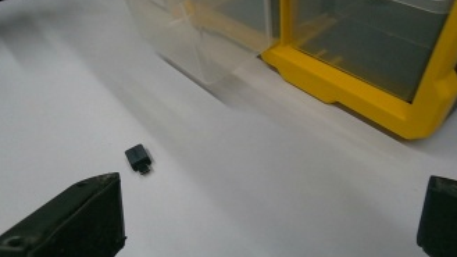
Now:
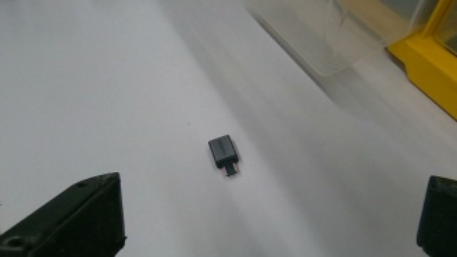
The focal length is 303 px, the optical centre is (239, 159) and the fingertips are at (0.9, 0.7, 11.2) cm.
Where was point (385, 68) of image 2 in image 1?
[265, 75]
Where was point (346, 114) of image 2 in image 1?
[237, 112]
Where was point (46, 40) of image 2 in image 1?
out of view
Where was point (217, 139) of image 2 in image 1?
[132, 148]
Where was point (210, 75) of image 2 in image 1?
[125, 104]
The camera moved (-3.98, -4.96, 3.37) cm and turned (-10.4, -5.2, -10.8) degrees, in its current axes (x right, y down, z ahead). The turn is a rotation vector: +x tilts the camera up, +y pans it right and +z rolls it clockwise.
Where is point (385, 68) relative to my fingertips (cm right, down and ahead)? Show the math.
In image 1: (265, 75)
Lens distortion: small
Corrected for the turn = (265, 75) rotated by (10.4, 5.2, 10.8) degrees = (318, 20)
Shift in x = 318 - 385 = -67 px
Pixels from centre = 318 - 239 = 79 px
Depth = (focal length × move right - pixels from centre × move ahead) / shift = (303 × (-3.98) - 79 × 3.37) / (-67) = (-1205.94 - 266.23) / (-67) = -1472.17 / (-67) = 22.0 cm
Right of the camera = (x - centre x) × depth / focal length = (385 - 239) × 22.0 / 303 = 10.6 cm
Down from the camera = (y - centre y) × depth / focal length = (68 - 159) × 22.0 / 303 = -6.6 cm
Offset = (right, down, depth) - fingertips = (10.6, -6.6, 22.0) - (0.9, 0.7, 11.2) = (9.7, -7.3, 10.8) cm
Between the fingers? no
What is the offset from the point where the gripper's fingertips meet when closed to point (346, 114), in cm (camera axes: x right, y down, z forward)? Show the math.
In image 1: (237, 112)
Lens distortion: small
Corrected for the turn = (237, 112) rotated by (10.4, 5.2, 10.8) degrees = (280, 56)
Shift in x = 280 - 346 = -66 px
Pixels from centre = 280 - 239 = 41 px
Depth = (focal length × move right - pixels from centre × move ahead) / shift = (303 × (-3.98) - 41 × 3.37) / (-66) = (-1205.94 - 138.17) / (-66) = -1344.11 / (-66) = 20.4 cm
Right of the camera = (x - centre x) × depth / focal length = (346 - 239) × 20.4 / 303 = 7.2 cm
Down from the camera = (y - centre y) × depth / focal length = (114 - 159) × 20.4 / 303 = -3.0 cm
Offset = (right, down, depth) - fingertips = (7.2, -3.0, 20.4) - (0.9, 0.7, 11.2) = (6.3, -3.7, 9.2) cm
Between the fingers? no
